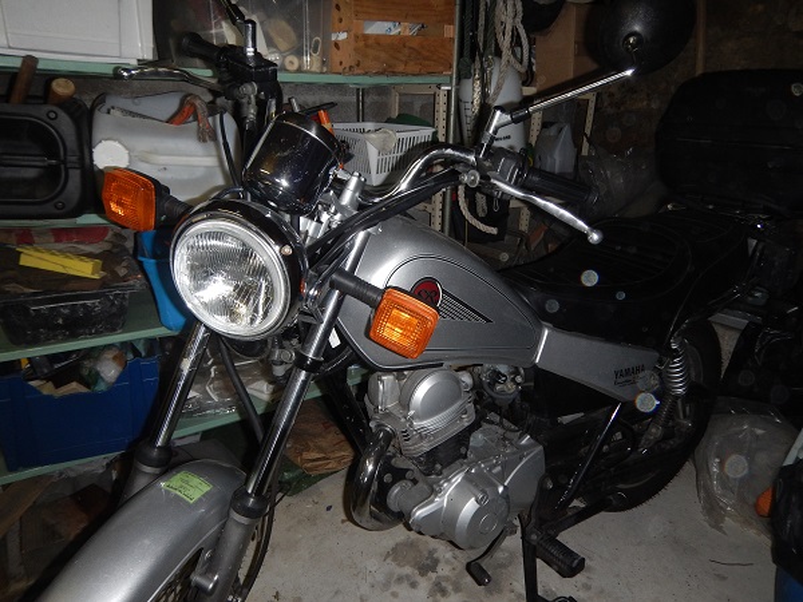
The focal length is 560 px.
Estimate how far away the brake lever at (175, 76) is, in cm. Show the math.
Endpoints: (112, 70), (220, 85)
Physical size ≈ 17.3 cm
Size in the image = √((220 − 112)² + (85 − 70)²) = 109 px
Distance from the camera = focal length × physical size ÷ size in the image = 560 × 17.3 ÷ 109 = 88.9 cm
